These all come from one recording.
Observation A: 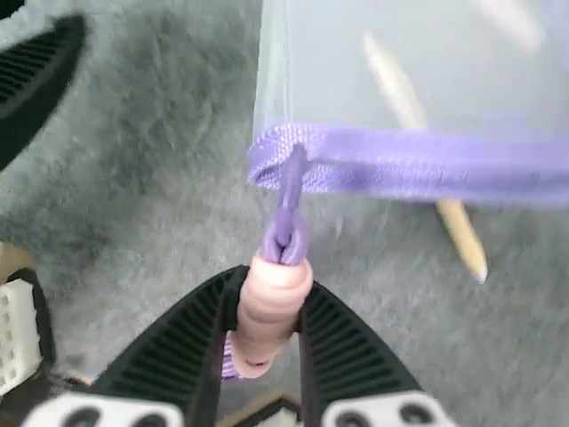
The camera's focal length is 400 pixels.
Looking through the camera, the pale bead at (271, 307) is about 10.5 cm away.
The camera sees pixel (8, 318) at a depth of 22.3 cm.
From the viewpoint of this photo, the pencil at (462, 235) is 22.0 cm away.
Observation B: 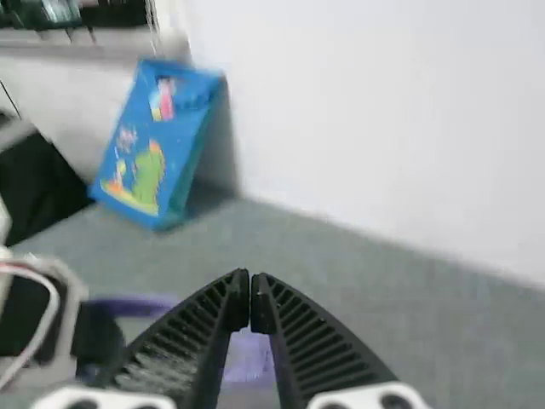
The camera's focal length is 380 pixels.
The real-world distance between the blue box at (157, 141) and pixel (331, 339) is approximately 59.3 cm.
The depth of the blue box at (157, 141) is 62.9 cm.
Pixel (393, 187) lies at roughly 50.5 cm from the camera.
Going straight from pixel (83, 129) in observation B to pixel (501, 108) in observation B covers 93.6 cm.
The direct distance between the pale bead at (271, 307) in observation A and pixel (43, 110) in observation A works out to 10.6 cm.
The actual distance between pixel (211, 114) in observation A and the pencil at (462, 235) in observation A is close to 15.5 cm.
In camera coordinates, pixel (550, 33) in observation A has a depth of 21.4 cm.
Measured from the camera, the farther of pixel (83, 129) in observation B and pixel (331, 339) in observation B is pixel (83, 129) in observation B.
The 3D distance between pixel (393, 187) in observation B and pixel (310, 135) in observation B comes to 13.7 cm.
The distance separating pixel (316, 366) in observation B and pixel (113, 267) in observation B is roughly 51.7 cm.
